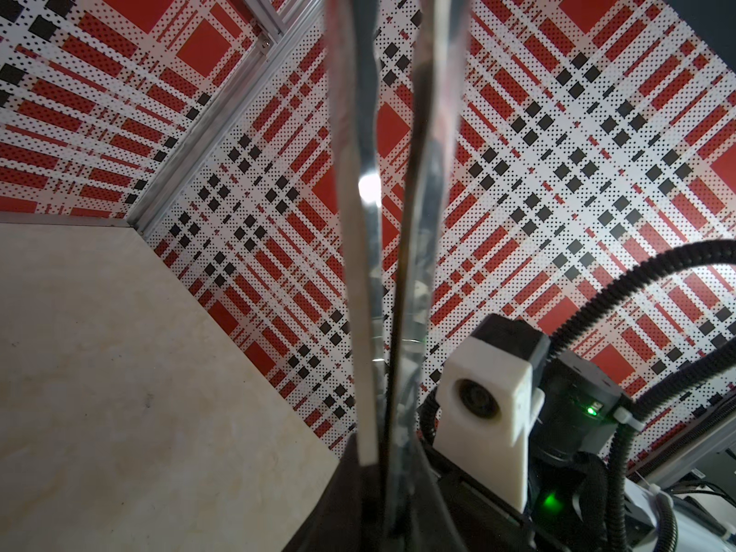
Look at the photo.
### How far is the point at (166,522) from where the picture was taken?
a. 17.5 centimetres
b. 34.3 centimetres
b

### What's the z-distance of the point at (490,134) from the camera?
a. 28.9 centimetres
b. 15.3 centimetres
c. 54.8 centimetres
c

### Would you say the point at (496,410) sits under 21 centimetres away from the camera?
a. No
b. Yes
b

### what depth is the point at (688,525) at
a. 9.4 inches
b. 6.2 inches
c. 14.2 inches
a

